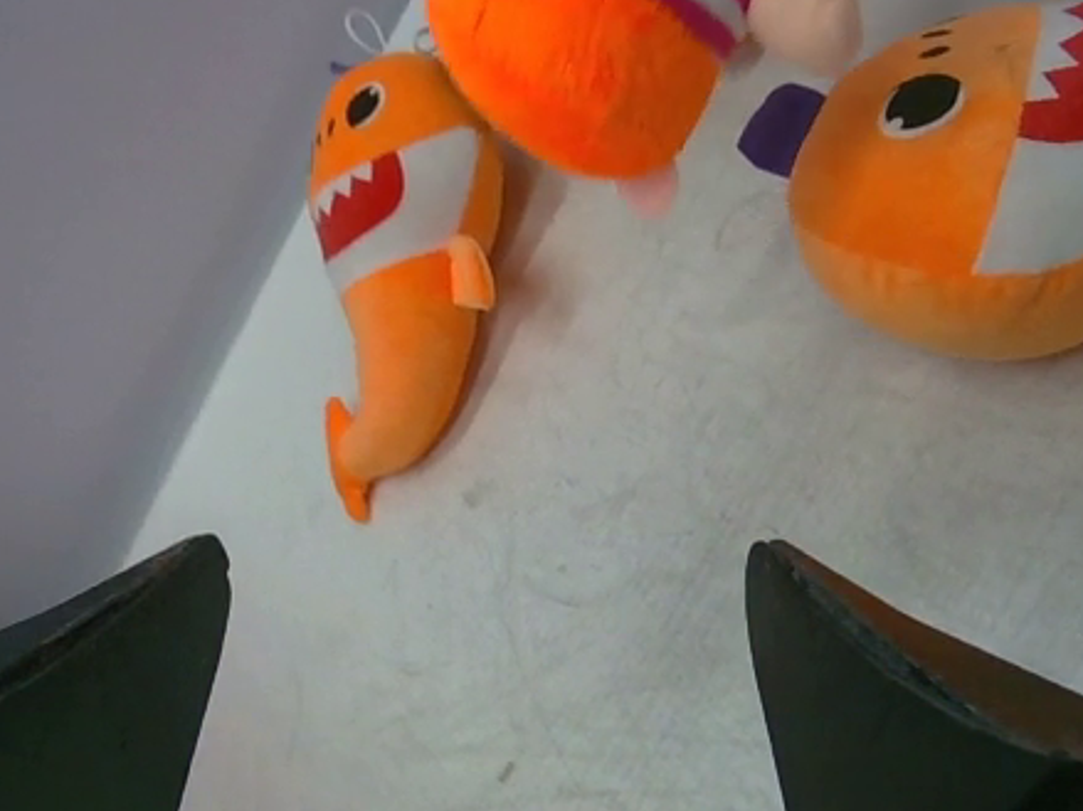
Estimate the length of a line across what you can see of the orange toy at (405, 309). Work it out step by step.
Actual size ≈ 19.7 cm
Edge pixels: (405, 55), (405, 469)
Size in pixels = 469 − 55 = 414 px
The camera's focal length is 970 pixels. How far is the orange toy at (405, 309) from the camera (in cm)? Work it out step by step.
Distance = focal length × actual size ÷ size in pixels = 970 × 19.7 ÷ 414 = 46.2 cm
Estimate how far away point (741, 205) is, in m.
0.417
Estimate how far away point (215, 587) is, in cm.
14.6
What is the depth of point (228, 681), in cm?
55.6
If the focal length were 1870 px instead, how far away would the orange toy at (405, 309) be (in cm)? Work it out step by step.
Distance = focal length × actual size ÷ size in pixels = 1870 × 19.7 ÷ 414 = 89.0 cm
